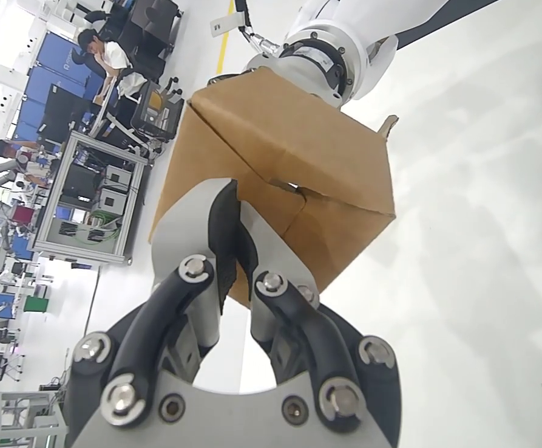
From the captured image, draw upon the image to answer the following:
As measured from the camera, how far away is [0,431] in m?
2.376

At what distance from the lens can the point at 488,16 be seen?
1.376 ft

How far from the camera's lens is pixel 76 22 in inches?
127.32

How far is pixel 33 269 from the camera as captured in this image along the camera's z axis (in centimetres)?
617.3

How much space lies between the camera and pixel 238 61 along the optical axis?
231.4 cm

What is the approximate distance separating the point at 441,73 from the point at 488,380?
422 mm

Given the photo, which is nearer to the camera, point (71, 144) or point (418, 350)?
point (418, 350)

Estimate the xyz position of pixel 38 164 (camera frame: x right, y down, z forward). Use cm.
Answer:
(-258.2, -65.3, 284.8)

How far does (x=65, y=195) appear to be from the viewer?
2959 millimetres

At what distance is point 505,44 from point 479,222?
25.4cm

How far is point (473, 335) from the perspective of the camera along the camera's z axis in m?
0.366

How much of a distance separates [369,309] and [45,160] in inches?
142.86

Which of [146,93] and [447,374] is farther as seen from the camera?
[146,93]

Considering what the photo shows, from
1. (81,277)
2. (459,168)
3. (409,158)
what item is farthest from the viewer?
(81,277)

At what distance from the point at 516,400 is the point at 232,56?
2.742 meters

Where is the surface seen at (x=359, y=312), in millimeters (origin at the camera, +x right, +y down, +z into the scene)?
(134, 136, 471)

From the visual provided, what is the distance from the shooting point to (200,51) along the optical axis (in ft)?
9.925

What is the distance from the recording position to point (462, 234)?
0.396 metres

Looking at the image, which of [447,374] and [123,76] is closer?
[447,374]

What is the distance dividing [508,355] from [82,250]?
310.6 centimetres

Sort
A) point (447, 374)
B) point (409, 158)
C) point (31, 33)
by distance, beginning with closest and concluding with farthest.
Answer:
1. point (447, 374)
2. point (409, 158)
3. point (31, 33)

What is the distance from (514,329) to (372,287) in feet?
0.561

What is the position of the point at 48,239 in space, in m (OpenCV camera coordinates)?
(-2.076, 0.154, 2.456)
